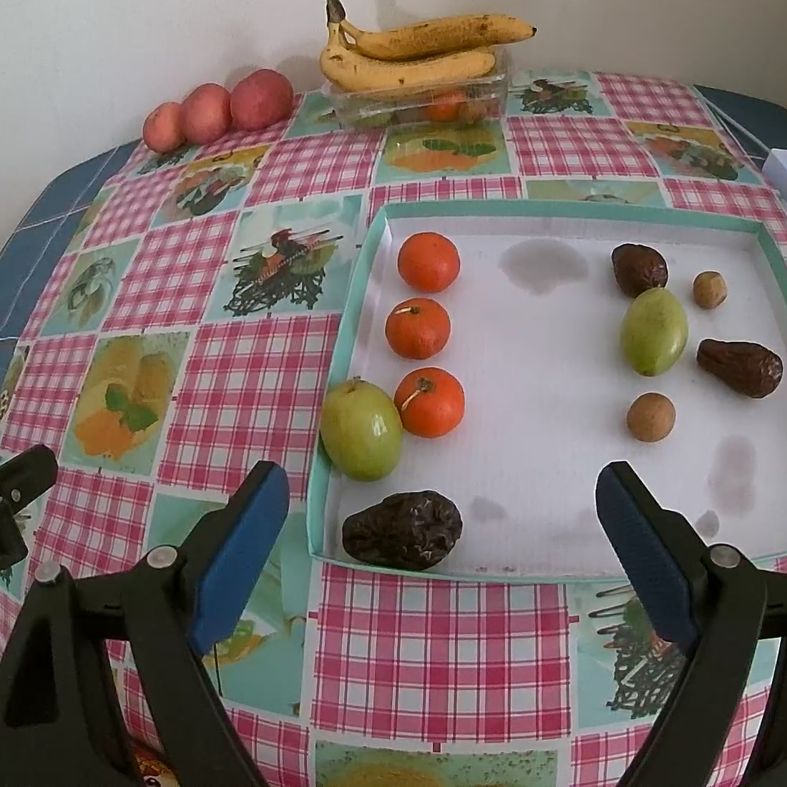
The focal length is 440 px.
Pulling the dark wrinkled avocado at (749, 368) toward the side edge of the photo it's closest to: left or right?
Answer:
Right.
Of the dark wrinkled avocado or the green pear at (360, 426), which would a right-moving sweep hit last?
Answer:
The dark wrinkled avocado.
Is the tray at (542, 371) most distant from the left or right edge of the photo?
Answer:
Left.
